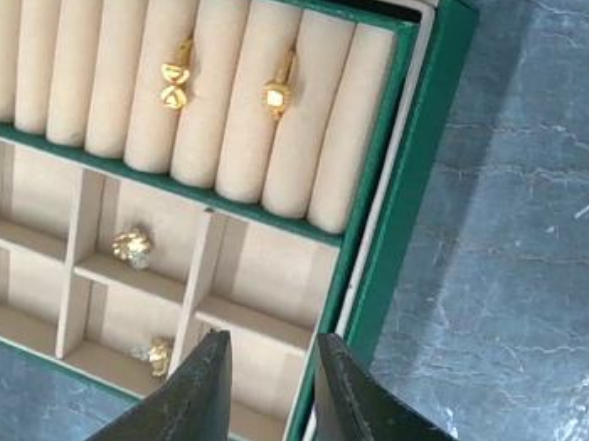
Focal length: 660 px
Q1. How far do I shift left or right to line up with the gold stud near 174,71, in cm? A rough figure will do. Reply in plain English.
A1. In the left-right direction, the gold stud near 174,71 is displaced from the claw by 3 cm left.

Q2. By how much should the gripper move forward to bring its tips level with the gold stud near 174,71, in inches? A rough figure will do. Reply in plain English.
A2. The gold stud near 174,71 lies ahead of the gripper tips, along the gripper axis, by 4 in.

